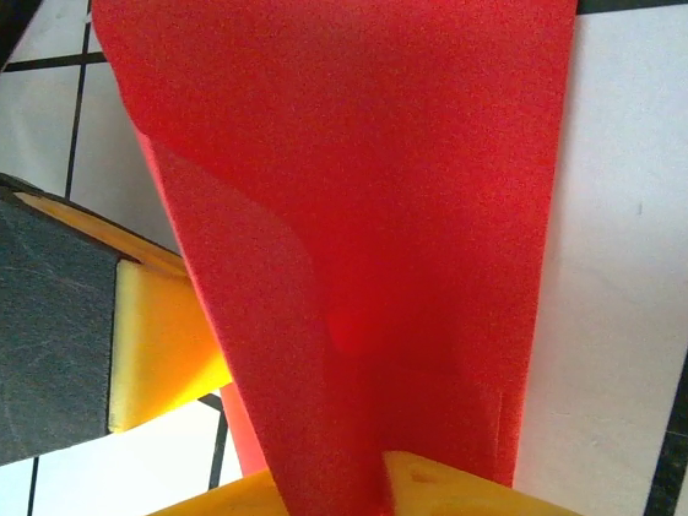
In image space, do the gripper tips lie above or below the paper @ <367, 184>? The gripper tips appear below the paper @ <367, 184> in the photo.
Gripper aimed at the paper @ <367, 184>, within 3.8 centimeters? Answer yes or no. No.
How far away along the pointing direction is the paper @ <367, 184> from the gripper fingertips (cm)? The paper @ <367, 184>: 3.0 centimeters.
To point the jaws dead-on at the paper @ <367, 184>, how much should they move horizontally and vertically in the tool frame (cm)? Move the gripper 0.3 centimeters right and 4.9 centimeters up.
